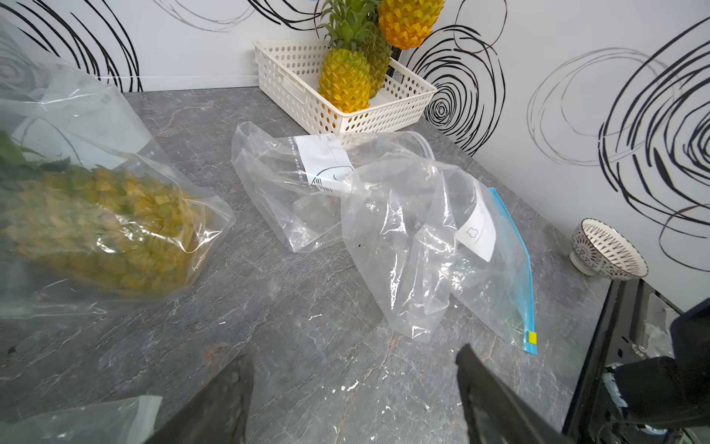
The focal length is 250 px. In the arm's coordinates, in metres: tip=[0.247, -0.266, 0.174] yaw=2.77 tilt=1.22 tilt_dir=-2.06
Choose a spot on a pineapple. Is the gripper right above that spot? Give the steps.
Pineapple: at (104, 222)
Going straight down, the gripper lands at: (294, 419)
Gap right in the image ~ -0.156 m
Gap up in the image ~ 0.089 m
Image right, in the arm's axes = (cos(yaw), sin(yaw)) = (cos(2.77), sin(2.77)) = (-0.932, 0.363)
Image up, in the arm's axes = (-sin(yaw), cos(yaw)) = (-0.363, -0.932)
Move = gap right * image right + gap up * image up = -0.156 * (-0.932, 0.363) + 0.089 * (-0.363, -0.932) = (0.113, -0.140) m
New position = tip + move = (0.247, -0.266) + (0.113, -0.140) = (0.360, -0.406) m
Length of the move = sqrt(0.113**2 + (-0.140)**2) = 0.180 m
Lined up (within 0.02 m)? 0.180 >= 0.02, so no
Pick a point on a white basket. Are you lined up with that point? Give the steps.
White basket: at (304, 96)
Going straight down, the gripper lands at: (294, 419)
Gap right in the image ~ -0.055 m, ignoring height (the point only appears right of the landing spot because of the viewpoint)
Gap up in the image ~ 0.414 m
Image right, in the arm's axes = (cos(yaw), sin(yaw)) = (cos(2.77), sin(2.77)) = (-0.932, 0.363)
Image up, in the arm's axes = (-sin(yaw), cos(yaw)) = (-0.363, -0.932)
Move = gap right * image right + gap up * image up = -0.055 * (-0.932, 0.363) + 0.414 * (-0.363, -0.932) = (-0.099, -0.406) m
New position = tip + move = (0.247, -0.266) + (-0.099, -0.406) = (0.148, -0.672) m
Length of the move = sqrt((-0.099)**2 + (-0.406)**2) = 0.418 m
Lined up (within 0.02 m)? 0.418 >= 0.02, so no
